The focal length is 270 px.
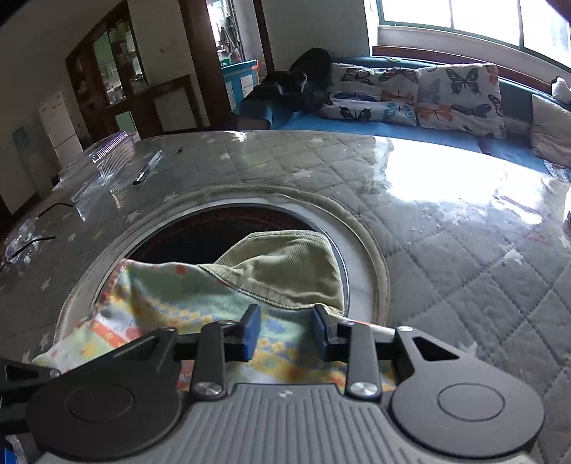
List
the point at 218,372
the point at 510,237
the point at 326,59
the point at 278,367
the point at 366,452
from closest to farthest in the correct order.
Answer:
1. the point at 366,452
2. the point at 218,372
3. the point at 278,367
4. the point at 510,237
5. the point at 326,59

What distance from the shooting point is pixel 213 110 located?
240.6 centimetres

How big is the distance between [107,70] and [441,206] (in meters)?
4.584

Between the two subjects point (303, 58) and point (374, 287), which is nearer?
point (374, 287)

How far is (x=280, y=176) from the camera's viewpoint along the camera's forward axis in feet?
1.081

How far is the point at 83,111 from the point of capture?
303.2 cm

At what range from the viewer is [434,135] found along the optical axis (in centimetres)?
117.3

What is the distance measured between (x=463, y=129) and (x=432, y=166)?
1.347 m

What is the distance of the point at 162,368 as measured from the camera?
0.208 feet

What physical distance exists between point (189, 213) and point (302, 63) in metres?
1.696

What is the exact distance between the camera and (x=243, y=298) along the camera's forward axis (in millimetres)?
162

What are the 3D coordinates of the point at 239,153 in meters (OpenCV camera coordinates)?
(-0.074, -0.152, 0.410)

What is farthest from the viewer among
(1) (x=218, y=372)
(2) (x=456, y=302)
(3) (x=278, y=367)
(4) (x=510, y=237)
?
(4) (x=510, y=237)

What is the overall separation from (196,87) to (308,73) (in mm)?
1372

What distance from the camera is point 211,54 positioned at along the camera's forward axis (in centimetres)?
205.4

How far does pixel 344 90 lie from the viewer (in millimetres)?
1480

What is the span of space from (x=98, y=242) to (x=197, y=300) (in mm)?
228

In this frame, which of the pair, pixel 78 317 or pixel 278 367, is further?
pixel 78 317

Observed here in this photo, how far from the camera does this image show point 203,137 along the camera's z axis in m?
0.516

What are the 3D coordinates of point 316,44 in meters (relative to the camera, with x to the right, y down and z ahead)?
(0.225, -1.494, 1.527)

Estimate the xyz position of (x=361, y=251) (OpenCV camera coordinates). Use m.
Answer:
(0.063, 0.003, 0.214)

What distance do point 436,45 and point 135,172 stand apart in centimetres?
248.7

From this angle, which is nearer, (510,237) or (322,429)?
(322,429)
